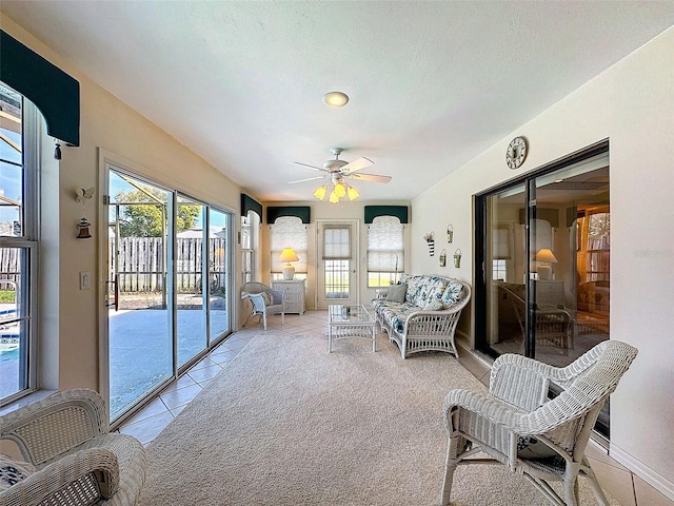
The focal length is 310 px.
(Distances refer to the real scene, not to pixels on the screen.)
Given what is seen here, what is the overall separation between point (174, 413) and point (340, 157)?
2974 millimetres

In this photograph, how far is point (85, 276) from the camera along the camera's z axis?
2.01 m

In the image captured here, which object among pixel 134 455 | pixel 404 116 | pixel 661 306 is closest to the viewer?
pixel 134 455

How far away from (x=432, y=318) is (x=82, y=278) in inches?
133

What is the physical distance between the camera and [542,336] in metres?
2.88

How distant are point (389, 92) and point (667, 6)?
139 cm

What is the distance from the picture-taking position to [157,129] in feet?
9.14

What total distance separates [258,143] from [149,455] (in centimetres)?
274

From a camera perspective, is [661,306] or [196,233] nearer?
[661,306]

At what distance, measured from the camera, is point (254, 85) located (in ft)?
6.88

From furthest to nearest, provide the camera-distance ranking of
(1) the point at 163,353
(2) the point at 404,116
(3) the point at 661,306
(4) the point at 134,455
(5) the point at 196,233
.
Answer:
(5) the point at 196,233 → (1) the point at 163,353 → (2) the point at 404,116 → (3) the point at 661,306 → (4) the point at 134,455

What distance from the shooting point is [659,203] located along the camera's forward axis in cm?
168

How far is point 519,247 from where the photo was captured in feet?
10.5

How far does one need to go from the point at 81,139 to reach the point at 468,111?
9.05 ft

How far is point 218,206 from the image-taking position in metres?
4.31

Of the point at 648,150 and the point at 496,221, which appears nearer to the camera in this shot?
the point at 648,150

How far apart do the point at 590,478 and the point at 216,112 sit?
317cm

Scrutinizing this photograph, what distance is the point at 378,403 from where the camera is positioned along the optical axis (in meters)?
2.66

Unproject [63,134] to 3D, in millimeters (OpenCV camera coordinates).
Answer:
(-1495, -648, 1708)

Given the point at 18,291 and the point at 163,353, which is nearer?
the point at 18,291

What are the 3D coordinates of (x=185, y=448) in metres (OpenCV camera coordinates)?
(-0.98, 1.27, 2.03)

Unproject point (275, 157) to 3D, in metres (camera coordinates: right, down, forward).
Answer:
(-0.73, -1.13, 3.69)

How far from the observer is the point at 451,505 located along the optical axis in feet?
5.17
